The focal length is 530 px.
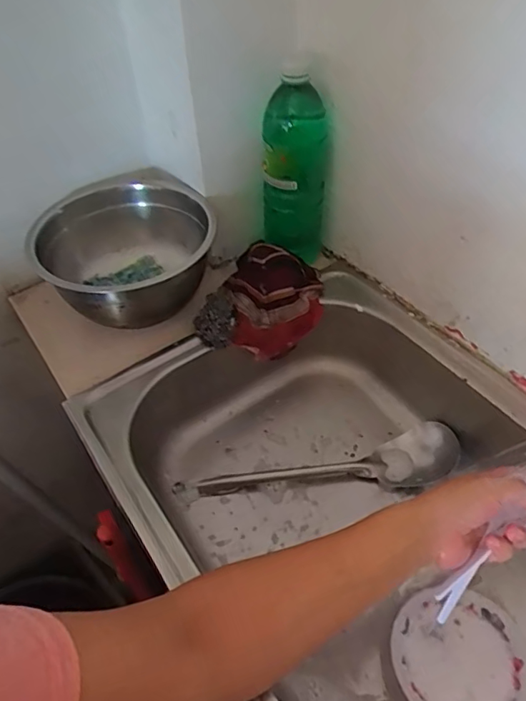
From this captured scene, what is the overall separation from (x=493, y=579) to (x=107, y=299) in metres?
0.509

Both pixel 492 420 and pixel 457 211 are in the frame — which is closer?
pixel 457 211

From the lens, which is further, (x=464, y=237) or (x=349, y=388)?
(x=349, y=388)

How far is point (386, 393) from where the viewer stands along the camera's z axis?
0.702 metres

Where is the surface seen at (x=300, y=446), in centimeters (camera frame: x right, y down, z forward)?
(4.8, 12.4, 68.5)

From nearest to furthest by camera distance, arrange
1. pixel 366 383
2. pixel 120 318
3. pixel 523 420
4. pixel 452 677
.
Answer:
pixel 452 677 → pixel 523 420 → pixel 120 318 → pixel 366 383

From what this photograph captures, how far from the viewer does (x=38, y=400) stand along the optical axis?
842 mm

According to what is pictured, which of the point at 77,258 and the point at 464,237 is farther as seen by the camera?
the point at 77,258

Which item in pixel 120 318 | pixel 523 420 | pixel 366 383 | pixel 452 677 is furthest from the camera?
pixel 366 383

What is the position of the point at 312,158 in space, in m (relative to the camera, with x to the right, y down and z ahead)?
(0.063, -0.242, 0.670)

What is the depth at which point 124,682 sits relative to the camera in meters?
0.324

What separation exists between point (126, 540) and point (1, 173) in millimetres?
711

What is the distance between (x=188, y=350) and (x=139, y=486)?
0.579ft

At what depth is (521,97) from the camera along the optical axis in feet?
1.458

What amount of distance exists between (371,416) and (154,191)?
0.416 m

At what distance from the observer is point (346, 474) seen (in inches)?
25.55

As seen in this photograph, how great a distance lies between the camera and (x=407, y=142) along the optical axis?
0.580m

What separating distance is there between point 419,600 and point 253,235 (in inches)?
19.40

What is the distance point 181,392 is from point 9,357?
30.4 cm

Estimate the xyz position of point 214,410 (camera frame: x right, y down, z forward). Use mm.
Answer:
(-65, 80, 706)

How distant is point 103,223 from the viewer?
0.735 m

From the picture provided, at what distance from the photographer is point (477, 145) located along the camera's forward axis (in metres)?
0.495

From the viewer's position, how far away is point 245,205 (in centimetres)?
71.4
